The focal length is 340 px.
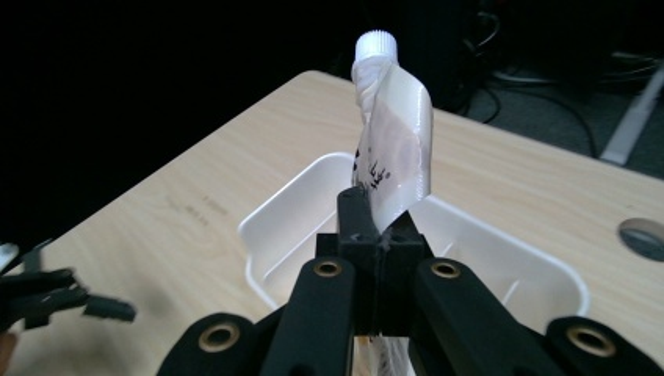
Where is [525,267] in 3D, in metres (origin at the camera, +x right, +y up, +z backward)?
(0.139, -0.057, -0.242)

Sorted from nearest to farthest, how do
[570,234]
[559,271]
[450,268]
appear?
[450,268], [559,271], [570,234]

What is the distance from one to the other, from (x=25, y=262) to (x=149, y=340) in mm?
237

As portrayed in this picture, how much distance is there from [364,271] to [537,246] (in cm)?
31.9

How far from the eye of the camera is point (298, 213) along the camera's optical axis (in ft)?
1.096

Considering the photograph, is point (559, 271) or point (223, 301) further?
point (223, 301)

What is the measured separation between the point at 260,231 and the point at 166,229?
0.620 ft

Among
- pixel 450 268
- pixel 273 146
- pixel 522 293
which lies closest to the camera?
pixel 450 268

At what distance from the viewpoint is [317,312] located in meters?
0.058

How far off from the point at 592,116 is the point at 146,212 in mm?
1598

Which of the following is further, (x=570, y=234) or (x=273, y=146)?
(x=273, y=146)

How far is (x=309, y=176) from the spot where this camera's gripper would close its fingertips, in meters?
0.216

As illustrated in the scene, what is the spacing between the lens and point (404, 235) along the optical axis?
0.077 m

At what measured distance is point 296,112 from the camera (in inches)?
21.86

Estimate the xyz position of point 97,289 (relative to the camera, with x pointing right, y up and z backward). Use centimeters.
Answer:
(-26.7, -11.6, -38.6)

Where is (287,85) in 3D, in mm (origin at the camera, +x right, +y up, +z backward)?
(-81, 187, -620)

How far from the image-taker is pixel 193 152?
0.529 meters

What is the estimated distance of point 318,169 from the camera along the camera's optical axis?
0.331m

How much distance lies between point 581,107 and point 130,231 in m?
1.651

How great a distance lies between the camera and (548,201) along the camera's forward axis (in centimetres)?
36.1

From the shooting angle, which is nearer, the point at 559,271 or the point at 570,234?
the point at 559,271

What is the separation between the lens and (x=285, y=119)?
0.547m

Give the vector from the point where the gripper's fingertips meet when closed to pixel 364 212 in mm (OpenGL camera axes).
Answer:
(0, 0, 22)

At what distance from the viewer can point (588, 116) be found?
135.0 cm

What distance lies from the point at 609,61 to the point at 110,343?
184.9 centimetres

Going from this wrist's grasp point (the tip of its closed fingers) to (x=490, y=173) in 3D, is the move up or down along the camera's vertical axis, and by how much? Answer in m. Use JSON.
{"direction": "up", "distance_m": 0.024}

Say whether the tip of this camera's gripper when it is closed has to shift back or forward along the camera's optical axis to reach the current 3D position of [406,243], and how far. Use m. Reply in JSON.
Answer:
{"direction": "back", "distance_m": 0.038}
